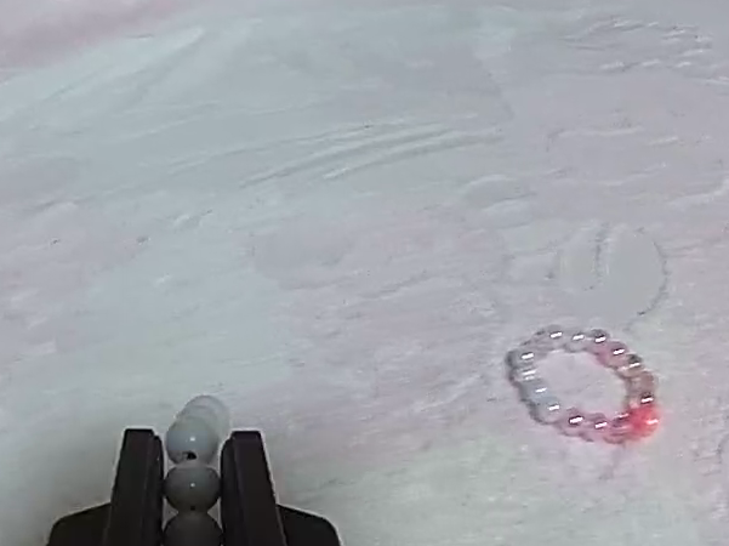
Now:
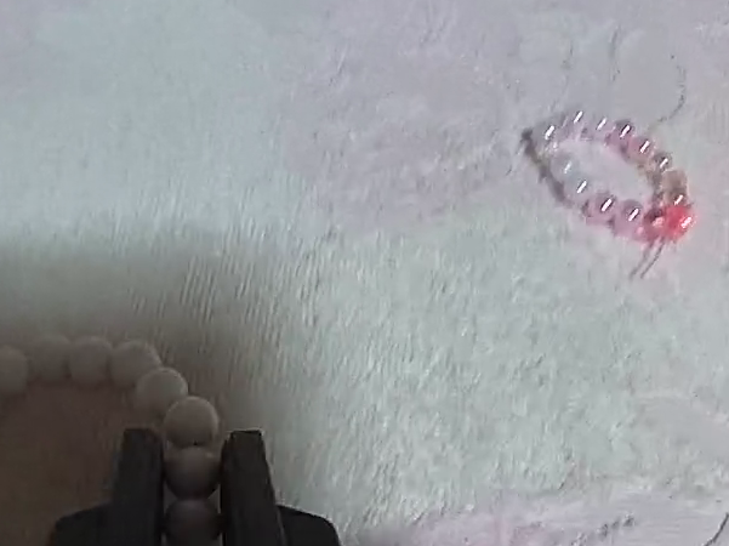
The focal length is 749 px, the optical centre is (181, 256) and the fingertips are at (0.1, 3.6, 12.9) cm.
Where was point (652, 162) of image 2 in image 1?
[626, 364]
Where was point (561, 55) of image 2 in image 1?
[546, 266]
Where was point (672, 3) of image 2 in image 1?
[657, 180]
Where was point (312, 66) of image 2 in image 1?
[320, 316]
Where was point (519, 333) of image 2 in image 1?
out of view
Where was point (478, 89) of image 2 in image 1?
[468, 319]
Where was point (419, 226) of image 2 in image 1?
[409, 463]
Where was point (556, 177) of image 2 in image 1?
[532, 400]
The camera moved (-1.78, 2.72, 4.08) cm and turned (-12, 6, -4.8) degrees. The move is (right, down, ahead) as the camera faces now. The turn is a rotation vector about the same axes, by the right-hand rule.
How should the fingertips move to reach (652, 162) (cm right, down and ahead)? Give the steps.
In image 1: (626, 364)
Lens distortion: too large to triangulate
Depth ≈ 18.5 cm
Right of the camera ≈ 13.7 cm
Down from the camera ≈ -2.7 cm
Offset = (right, down, depth) - fingertips = (13.7, -2.7, 18.5) - (0.1, 3.6, 12.9) = (13.6, -6.3, 5.6) cm
Between the fingers? no
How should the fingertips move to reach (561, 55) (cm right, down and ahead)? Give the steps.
In image 1: (546, 266)
Lens distortion: too large to triangulate
Depth ≈ 21.9 cm
Right of the camera ≈ 12.6 cm
Down from the camera ≈ -6.7 cm
Offset = (right, down, depth) - fingertips = (12.6, -6.7, 21.9) - (0.1, 3.6, 12.9) = (12.5, -10.3, 9.0) cm
Between the fingers? no
